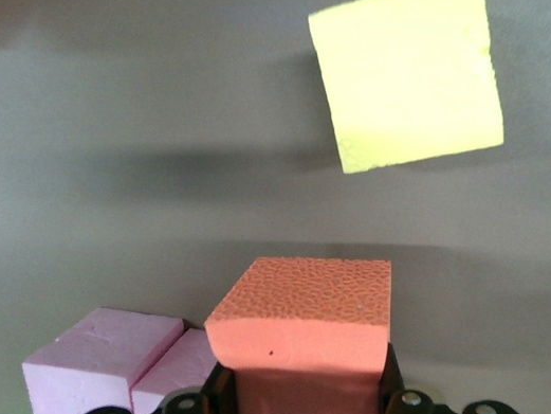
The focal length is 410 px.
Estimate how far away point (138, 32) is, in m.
0.22
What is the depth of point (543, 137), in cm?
19.7
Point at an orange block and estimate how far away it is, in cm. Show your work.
Pixel: (299, 328)
Edge pixels: (219, 361), (384, 361)
Size in the image = 384 − 219 = 165 px
Actual size ≈ 5.4 cm
Depth = focal length × actual size / size in the image = 410 × 5.4 / 165 = 13.4 cm
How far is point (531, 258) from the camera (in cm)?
21.4
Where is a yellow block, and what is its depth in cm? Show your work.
Pixel: (403, 53)
Edge pixels: (327, 93), (489, 55)
Size in the image = √((489 − 327)² + (93 − 55)²) = 166 px
Actual size ≈ 5.7 cm
Depth = focal length × actual size / size in the image = 410 × 5.7 / 166 = 14.1 cm
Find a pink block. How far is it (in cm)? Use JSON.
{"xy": [88, 369], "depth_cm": 21.5}
